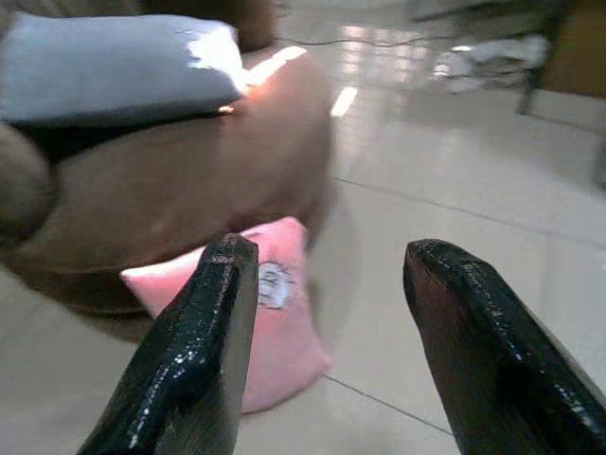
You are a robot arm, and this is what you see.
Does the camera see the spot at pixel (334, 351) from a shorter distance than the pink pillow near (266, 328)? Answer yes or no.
No.
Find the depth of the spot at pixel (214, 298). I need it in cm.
Around 6.6 centimetres.
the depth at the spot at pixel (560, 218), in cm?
Around 94.2 centimetres.
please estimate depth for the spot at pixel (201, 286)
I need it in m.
Around 0.069 metres.
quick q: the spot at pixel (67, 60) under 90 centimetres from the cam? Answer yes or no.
Yes.
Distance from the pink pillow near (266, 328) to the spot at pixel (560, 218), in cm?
Around 79.0 centimetres.
